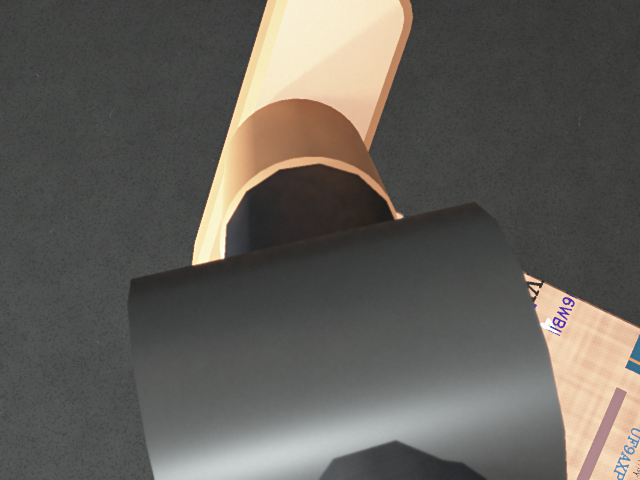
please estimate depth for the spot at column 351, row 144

approximately 9.9 inches

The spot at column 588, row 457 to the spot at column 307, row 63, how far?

approximately 16.2 inches

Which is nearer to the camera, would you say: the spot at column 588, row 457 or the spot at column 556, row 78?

the spot at column 588, row 457

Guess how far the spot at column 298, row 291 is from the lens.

approximately 5.8 inches

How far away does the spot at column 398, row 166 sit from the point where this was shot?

approximately 56.7 inches

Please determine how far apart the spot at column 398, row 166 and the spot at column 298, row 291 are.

approximately 51.3 inches

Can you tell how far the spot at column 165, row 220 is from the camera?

approximately 55.7 inches

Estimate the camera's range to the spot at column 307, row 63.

approximately 11.2 inches

